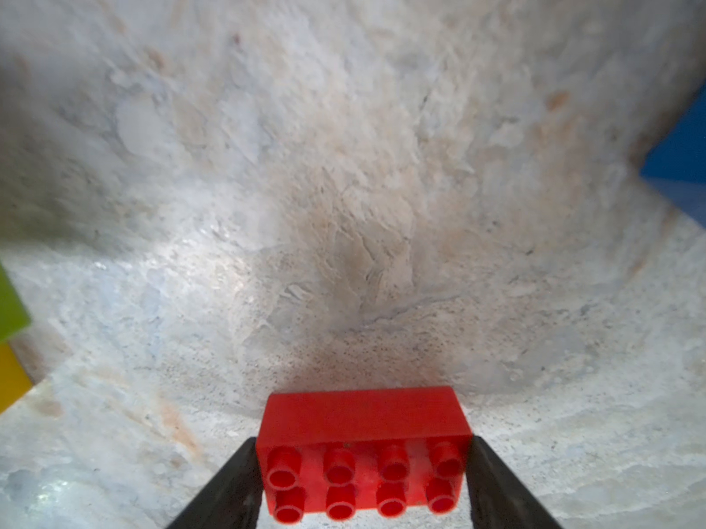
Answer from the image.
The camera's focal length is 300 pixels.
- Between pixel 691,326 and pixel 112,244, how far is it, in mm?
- 181 millimetres.
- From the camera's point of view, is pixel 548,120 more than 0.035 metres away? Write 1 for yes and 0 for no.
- 1
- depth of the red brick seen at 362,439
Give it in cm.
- 8.4 centimetres.
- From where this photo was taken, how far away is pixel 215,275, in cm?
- 8.5 centimetres.
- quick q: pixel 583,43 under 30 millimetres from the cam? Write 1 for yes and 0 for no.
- 0
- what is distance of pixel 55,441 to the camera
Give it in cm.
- 10.4 centimetres.
